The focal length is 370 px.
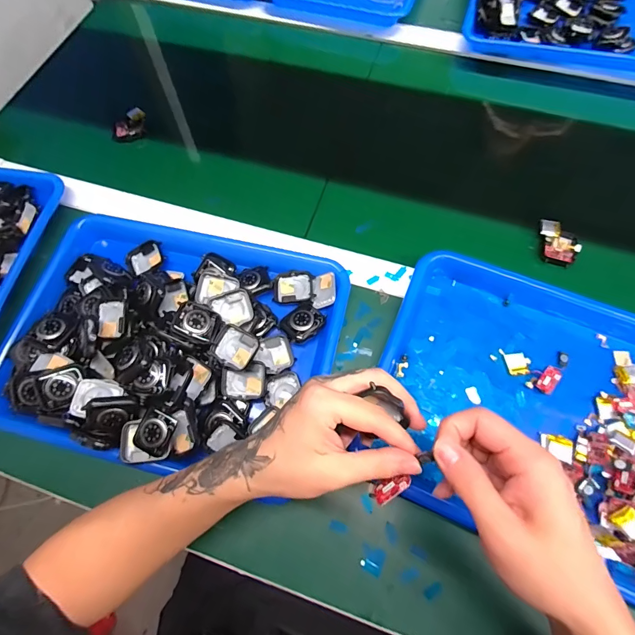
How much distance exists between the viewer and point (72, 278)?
1.366 ft

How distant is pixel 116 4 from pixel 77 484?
809mm

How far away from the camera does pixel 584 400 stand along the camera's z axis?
14.71 inches

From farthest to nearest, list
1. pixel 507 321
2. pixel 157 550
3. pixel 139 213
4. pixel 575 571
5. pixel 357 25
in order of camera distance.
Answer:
pixel 357 25
pixel 139 213
pixel 507 321
pixel 157 550
pixel 575 571

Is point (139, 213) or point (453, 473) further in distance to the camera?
point (139, 213)

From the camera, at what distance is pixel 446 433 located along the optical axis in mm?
246

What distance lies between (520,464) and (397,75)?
589 millimetres

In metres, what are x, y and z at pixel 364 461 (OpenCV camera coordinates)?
(0.031, 0.096, 0.247)

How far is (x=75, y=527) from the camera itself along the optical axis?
28.8 centimetres

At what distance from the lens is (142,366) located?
33.3 cm

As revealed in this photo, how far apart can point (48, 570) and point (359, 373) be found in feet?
0.902

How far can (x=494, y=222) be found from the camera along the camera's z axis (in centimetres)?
51.0

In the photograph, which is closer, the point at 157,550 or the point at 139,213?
the point at 157,550

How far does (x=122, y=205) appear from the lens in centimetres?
50.3

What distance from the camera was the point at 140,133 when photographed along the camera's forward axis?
1.698ft

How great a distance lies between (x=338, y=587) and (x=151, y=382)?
244 millimetres

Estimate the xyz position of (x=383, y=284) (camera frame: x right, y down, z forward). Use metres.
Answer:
(0.075, -0.038, 0.427)

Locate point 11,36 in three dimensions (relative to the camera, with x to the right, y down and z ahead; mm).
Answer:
(-824, -758, 977)

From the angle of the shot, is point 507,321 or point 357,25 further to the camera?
point 357,25

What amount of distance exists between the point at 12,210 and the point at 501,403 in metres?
0.596

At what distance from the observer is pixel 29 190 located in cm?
46.5

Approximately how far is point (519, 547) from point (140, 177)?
2.720ft

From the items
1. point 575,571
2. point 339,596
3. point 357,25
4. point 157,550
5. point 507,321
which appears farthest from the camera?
point 357,25
